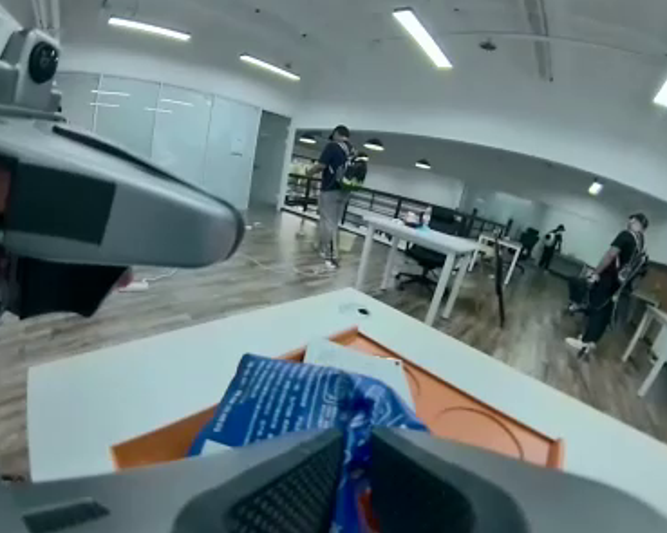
Tell me if the spot at pixel (440,369) is nearer to the camera than 0.2 m.
no
Please compare the spot at pixel (573,407) and the spot at pixel (165,152) and say which is nearer to the camera.
the spot at pixel (573,407)
Identify the one closer to the camera: the spot at pixel (443,280) or the spot at pixel (179,156).
the spot at pixel (443,280)
Give the depth of the spot at pixel (427,121) relative to the camera.
4.33 m
Measure how far the spot at pixel (427,121) and the spot at pixel (440,369) are from each other.
4.98 m
Would the spot at pixel (490,177) be more than 2 m from the camera in this shot?
yes
